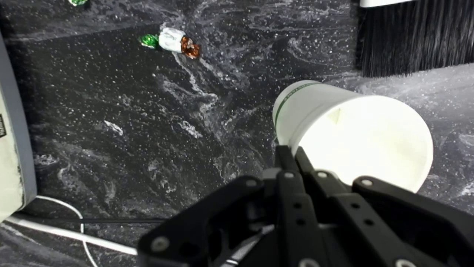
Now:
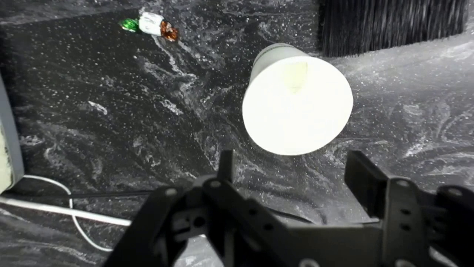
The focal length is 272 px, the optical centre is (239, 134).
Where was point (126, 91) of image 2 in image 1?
[143, 111]
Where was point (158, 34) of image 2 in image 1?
[179, 50]
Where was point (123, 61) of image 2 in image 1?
[141, 79]
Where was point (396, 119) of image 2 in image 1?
[449, 151]
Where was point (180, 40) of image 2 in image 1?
[201, 57]
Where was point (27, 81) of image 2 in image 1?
[45, 98]
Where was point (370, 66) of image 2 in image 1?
[418, 88]
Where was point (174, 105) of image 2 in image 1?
[192, 127]
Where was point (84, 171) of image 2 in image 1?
[96, 194]
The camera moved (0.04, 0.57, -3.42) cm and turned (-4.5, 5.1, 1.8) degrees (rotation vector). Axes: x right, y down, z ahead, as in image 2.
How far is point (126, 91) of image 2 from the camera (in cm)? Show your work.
Match in image 1: (143, 111)
Lens distortion: small
Corrected for the turn = (143, 111) rotated by (4.5, -5.1, -1.8) degrees = (113, 92)
Disparity in x = 113 − 126 = -13 px
Pixels from centre = 113 − 239 = -126 px
Depth = (focal length × move right − pixels from centre × move ahead) / disparity = (272 × 0.04 − (-126) × (-3.42)) / (-13) = (10.88 − 430.92) / (-13) = -420.04 / (-13) = 32.3 cm
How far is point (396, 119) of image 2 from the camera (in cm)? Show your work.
Match in image 1: (449, 151)
Lens distortion: small
Corrected for the turn = (449, 151) rotated by (4.5, -5.1, -1.8) degrees = (413, 123)
Disparity in x = 413 − 396 = 17 px
Pixels from centre = 413 − 239 = 174 px
Depth = (focal length × move right − pixels from centre × move ahead) / disparity = (272 × 0.04 − 174 × (-3.42)) / 17 = (10.88 − (-595.08)) / 17 = 605.96 / 17 = 35.6 cm
